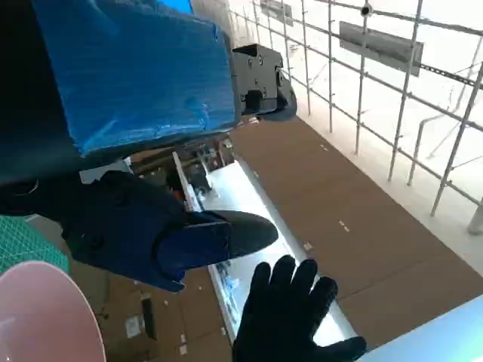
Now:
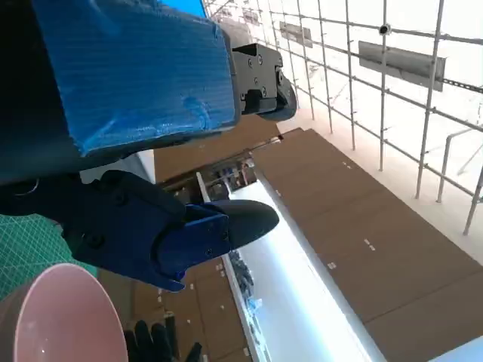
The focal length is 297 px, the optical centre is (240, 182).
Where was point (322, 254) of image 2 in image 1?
[298, 235]
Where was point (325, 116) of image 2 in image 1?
[304, 98]
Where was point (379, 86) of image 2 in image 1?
[358, 69]
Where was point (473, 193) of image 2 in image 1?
[441, 176]
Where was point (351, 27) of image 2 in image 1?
[333, 6]
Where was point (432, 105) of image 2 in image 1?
[409, 90]
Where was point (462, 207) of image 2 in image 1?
[430, 190]
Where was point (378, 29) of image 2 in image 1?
[360, 9]
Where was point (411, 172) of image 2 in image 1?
[385, 155]
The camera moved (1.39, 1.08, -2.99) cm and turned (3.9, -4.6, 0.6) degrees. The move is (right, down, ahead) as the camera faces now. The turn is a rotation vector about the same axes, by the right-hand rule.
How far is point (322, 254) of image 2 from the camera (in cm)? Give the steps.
Match in image 1: (298, 235)
Lens distortion: small
With the camera's turn undone = (298, 235) rotated by (-3.9, 4.6, -0.6) degrees = (325, 257)
Disparity in x = 325 - 322 = 3 px, too small to triangulate
Depth by eye ≈ 231.3 cm
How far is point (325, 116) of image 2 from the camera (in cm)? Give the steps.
Match in image 1: (304, 98)
Lens distortion: small
With the camera's turn undone = (304, 98) rotated by (-3.9, 4.6, -0.6) degrees = (327, 117)
Disparity in x = 327 - 325 = 2 px, too small to triangulate
Depth by eye ≈ 414.9 cm
